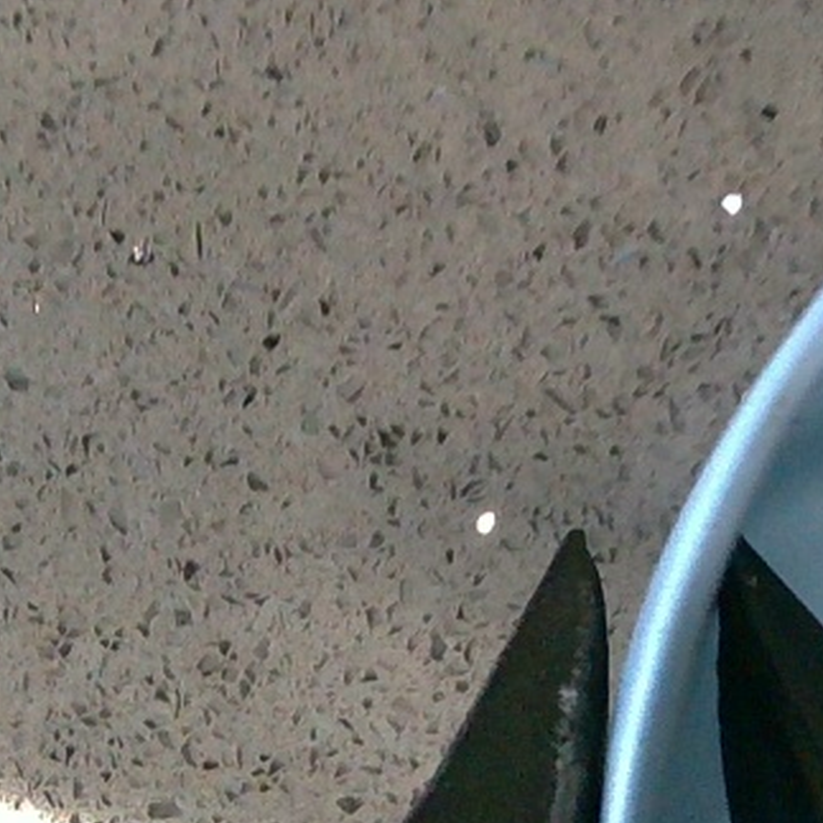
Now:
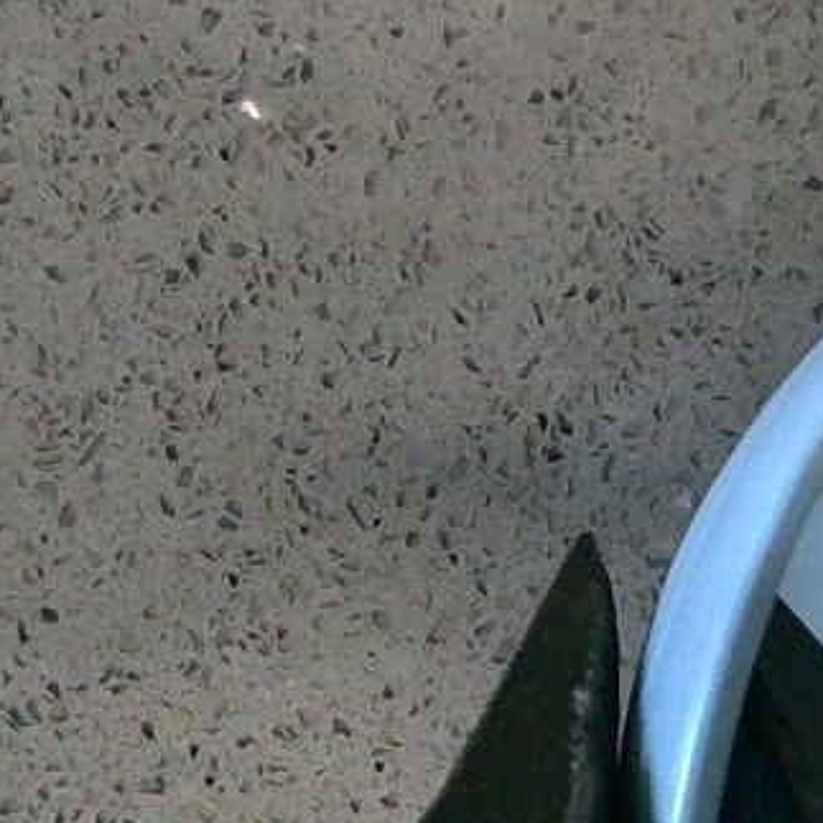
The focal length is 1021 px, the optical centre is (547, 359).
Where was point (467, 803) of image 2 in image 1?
on the gripper
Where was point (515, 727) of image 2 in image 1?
on the gripper
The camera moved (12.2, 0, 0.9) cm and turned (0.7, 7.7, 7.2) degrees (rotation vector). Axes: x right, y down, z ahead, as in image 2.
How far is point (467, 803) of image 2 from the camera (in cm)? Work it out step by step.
Same point in image 1: it moves with the camera, so can't triangulate
Estimated depth ≈ 6.5 cm
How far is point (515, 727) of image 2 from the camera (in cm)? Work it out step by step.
Same point in image 1: it moves with the camera, so can't triangulate
Estimated depth ≈ 7.1 cm
